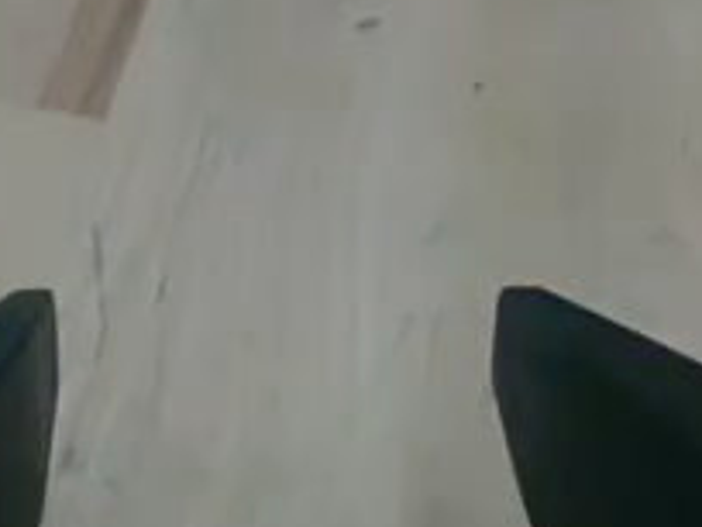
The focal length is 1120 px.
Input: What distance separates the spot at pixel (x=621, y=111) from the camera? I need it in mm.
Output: 164 millimetres
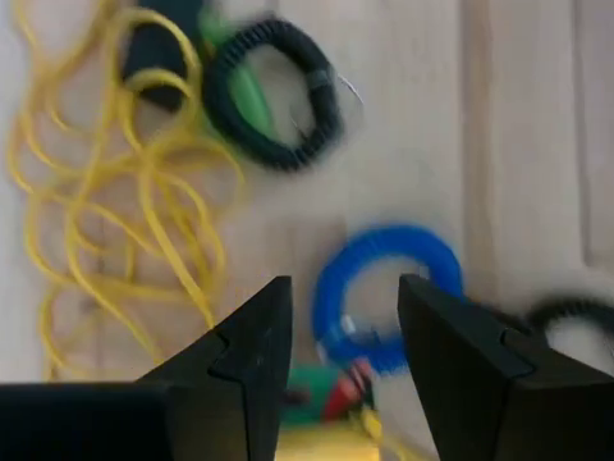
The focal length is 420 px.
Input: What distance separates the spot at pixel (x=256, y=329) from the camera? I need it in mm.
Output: 76 millimetres
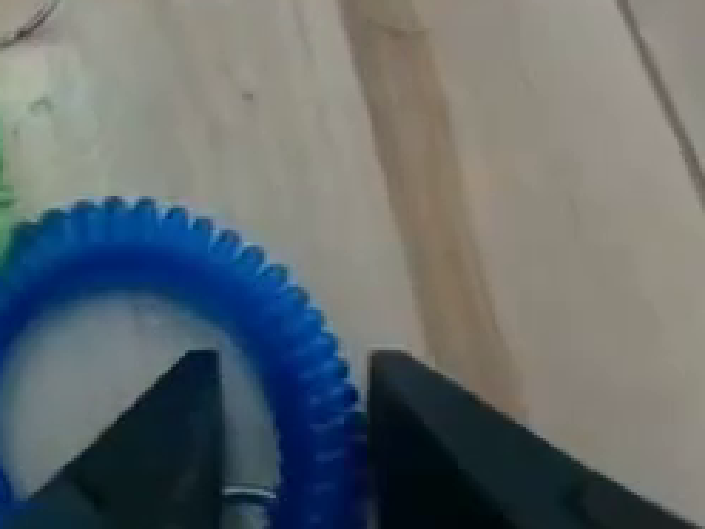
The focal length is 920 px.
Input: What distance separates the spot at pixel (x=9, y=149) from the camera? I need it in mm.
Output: 127 millimetres
